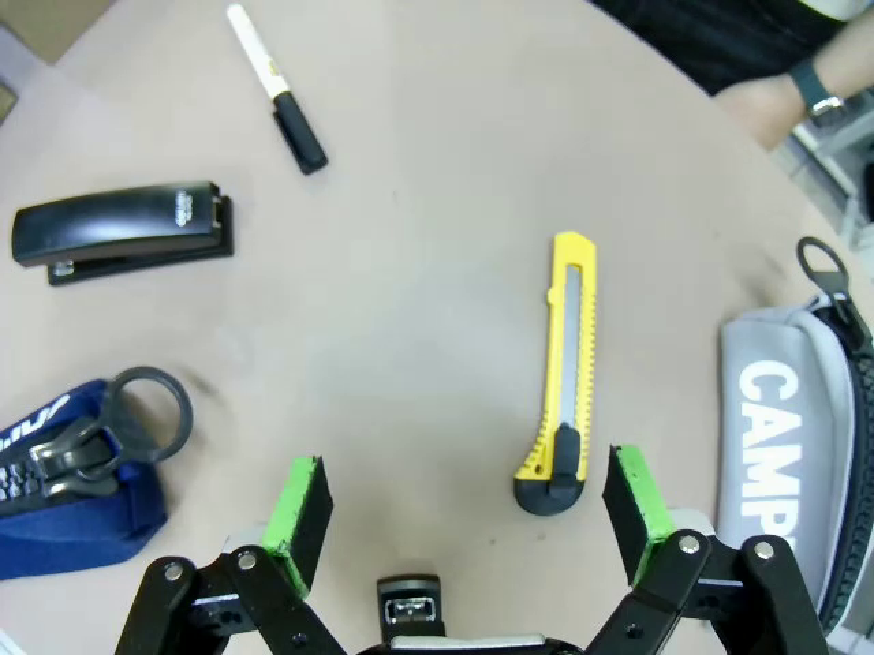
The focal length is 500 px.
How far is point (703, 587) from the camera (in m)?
0.081
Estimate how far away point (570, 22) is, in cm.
28.3
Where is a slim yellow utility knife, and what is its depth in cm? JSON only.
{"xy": [567, 360], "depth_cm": 25.2}
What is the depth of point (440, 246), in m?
0.255
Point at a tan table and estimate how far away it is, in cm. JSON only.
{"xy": [411, 273], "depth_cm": 25.2}
